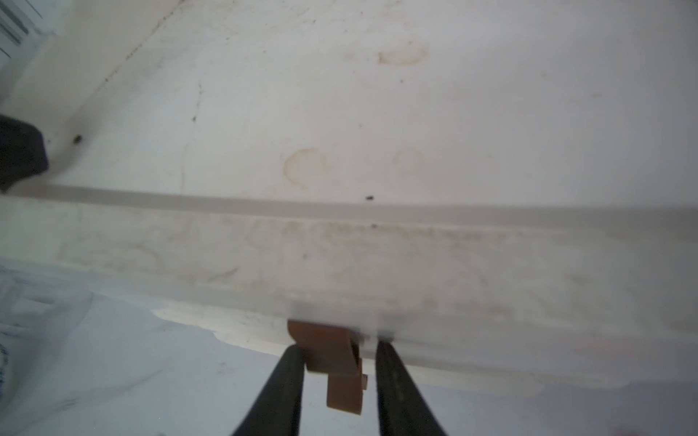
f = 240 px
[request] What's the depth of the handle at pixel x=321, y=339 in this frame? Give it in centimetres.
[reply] Estimated at 8.3 cm.
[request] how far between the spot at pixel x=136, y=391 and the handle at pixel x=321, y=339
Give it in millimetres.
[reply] Somewhere around 331 mm.
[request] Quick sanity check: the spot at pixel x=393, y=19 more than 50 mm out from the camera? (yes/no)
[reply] Yes.
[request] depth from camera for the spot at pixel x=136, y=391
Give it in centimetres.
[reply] It's 27.6 cm away.
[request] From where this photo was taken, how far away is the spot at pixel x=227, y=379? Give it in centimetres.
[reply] About 26.8 cm from the camera.
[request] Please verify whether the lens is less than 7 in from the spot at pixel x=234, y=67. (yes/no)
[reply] Yes.
